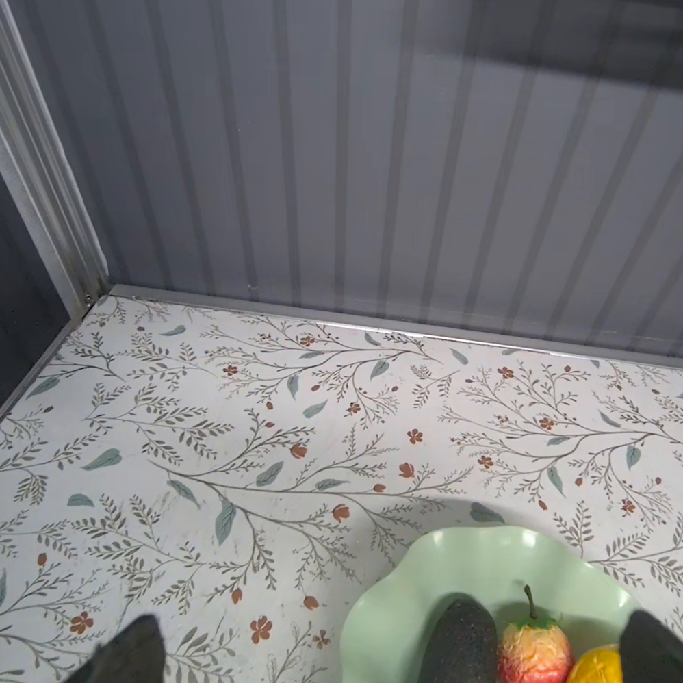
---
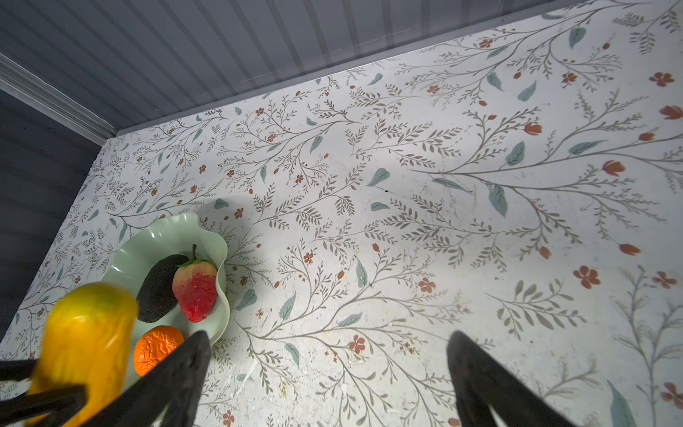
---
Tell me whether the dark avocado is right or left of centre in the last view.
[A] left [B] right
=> [A] left
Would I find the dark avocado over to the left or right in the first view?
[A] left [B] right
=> [B] right
